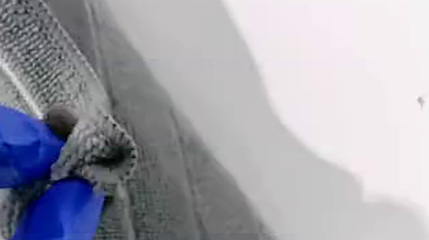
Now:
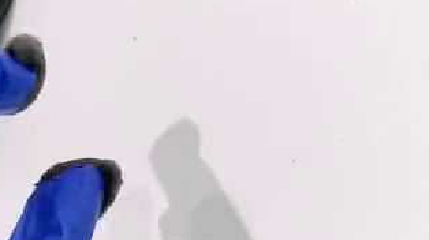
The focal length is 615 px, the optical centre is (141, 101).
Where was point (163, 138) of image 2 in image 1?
out of view
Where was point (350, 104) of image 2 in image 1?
out of view
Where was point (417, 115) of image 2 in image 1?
out of view
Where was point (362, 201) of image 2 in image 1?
out of view
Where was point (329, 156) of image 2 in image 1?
out of view
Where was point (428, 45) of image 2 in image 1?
out of view
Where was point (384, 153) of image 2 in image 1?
out of view
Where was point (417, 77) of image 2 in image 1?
out of view
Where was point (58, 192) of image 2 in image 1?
on the gripper
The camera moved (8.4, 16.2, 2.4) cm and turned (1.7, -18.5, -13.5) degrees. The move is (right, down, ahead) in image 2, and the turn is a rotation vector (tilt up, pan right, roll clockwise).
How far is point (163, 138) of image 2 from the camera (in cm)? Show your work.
Same point in image 1: out of view, so can't triangulate
Estimated depth ≈ 14.8 cm
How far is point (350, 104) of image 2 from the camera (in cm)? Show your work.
Same point in image 1: out of view, so can't triangulate
Estimated depth ≈ 10.7 cm
